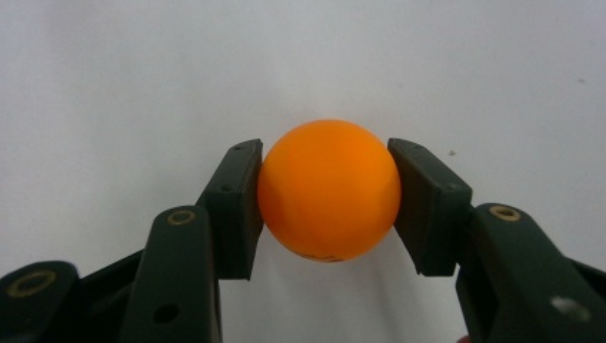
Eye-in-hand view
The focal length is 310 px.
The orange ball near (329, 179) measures 0.041 m across.
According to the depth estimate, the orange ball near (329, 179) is 0.084 m from the camera.
